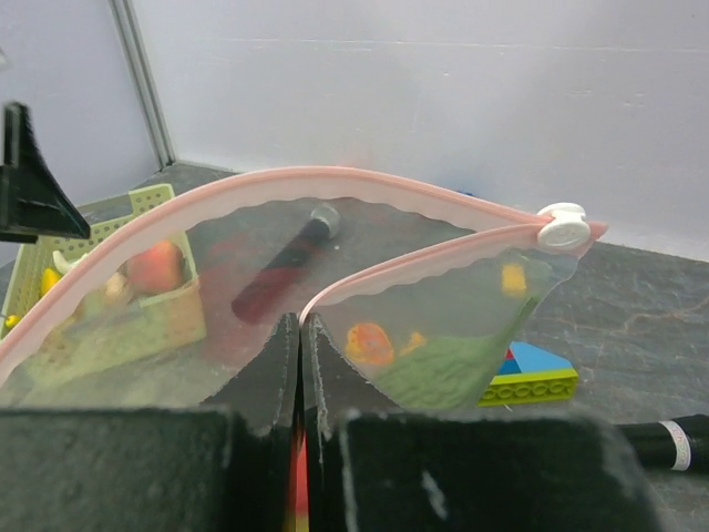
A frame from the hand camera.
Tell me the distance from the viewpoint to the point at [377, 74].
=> Close to 28.3 inches.
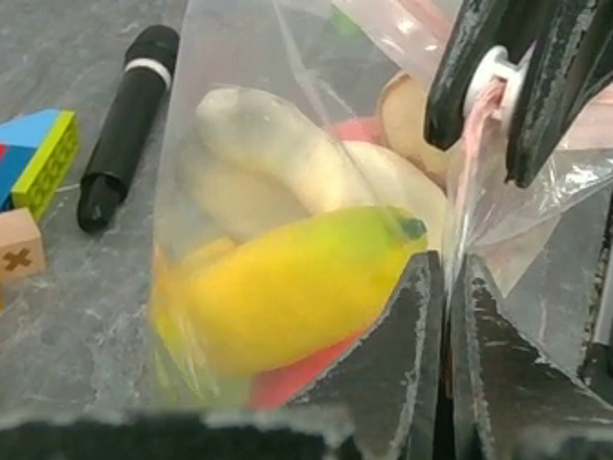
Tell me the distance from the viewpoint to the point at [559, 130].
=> Close to 5.6 inches.
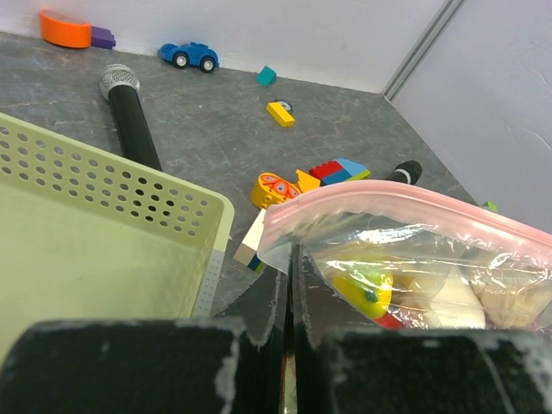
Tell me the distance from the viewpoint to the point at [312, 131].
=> Close to 26.7 inches.
